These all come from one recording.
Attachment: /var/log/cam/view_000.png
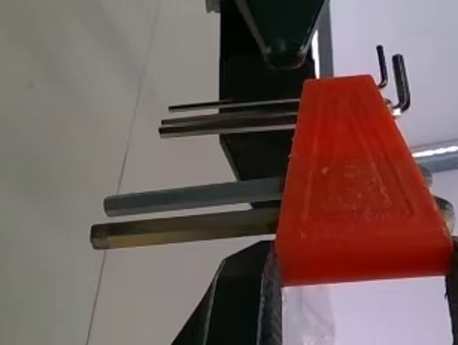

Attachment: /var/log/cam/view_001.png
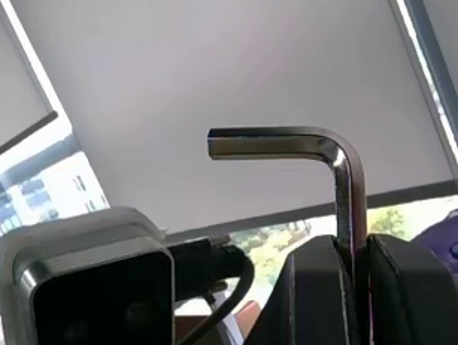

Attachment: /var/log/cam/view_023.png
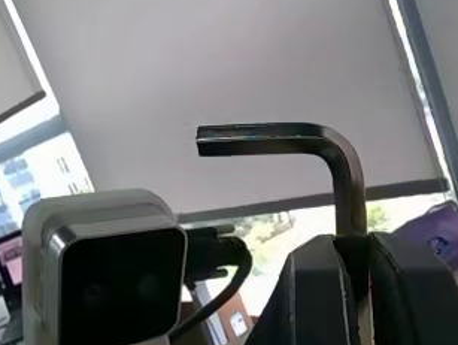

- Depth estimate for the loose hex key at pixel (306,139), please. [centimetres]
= 10.8
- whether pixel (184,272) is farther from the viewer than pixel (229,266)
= no
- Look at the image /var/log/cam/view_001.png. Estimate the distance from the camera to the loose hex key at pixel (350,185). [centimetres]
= 9.5
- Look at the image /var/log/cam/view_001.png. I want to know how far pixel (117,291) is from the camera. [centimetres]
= 15.9
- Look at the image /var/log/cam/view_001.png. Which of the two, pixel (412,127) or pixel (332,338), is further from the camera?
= pixel (412,127)
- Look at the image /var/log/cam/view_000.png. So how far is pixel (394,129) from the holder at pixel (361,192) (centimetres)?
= 2.2
